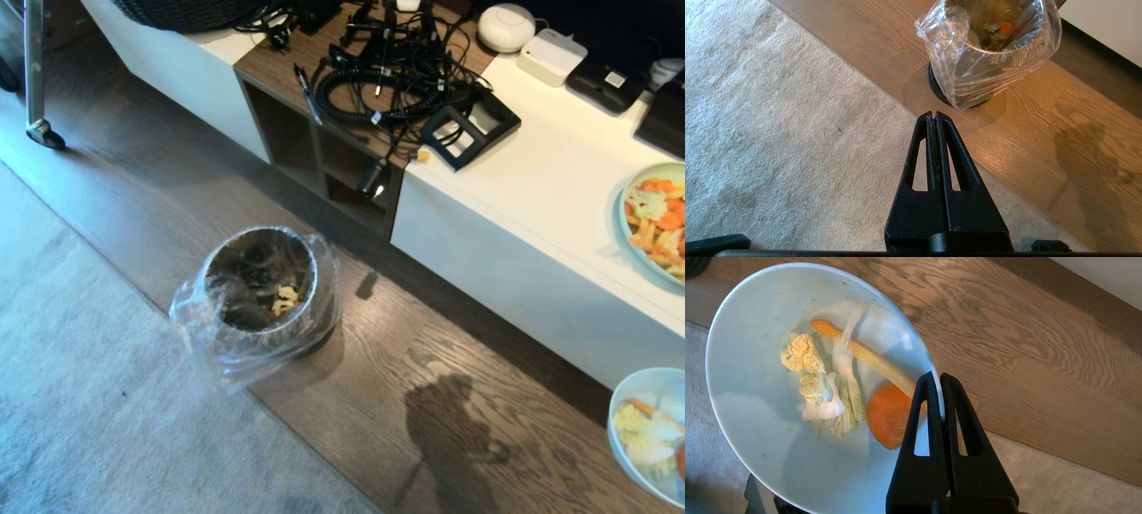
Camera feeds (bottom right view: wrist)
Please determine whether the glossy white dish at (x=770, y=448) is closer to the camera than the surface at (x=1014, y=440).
yes

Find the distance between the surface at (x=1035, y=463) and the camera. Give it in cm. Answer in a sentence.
The camera sees the surface at (x=1035, y=463) at a depth of 88.2 centimetres.

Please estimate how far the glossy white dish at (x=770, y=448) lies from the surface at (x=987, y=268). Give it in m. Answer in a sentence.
The straight-line distance between the glossy white dish at (x=770, y=448) and the surface at (x=987, y=268) is 0.578 metres.

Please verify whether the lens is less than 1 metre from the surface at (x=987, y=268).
yes

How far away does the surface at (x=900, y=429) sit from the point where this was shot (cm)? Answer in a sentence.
Measured from the camera, the surface at (x=900, y=429) is 15.5 centimetres away.

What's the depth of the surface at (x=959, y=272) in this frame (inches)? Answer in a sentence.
Measured from the camera, the surface at (x=959, y=272) is 22.3 inches away.

